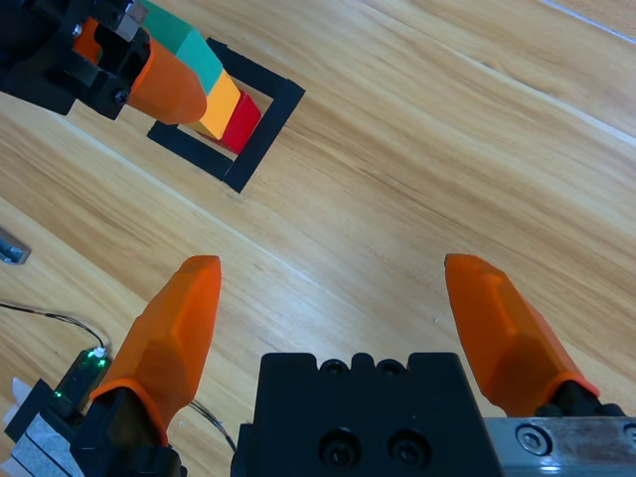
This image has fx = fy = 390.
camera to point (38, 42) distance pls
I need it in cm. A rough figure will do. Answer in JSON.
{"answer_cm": 14}
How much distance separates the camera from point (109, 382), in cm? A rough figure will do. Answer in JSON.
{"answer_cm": 9}
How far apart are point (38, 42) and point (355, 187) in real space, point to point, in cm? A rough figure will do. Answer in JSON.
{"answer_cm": 22}
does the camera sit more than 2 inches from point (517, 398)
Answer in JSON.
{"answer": true}
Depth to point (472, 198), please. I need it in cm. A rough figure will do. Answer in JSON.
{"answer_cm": 30}
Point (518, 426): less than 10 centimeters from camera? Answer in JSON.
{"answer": true}
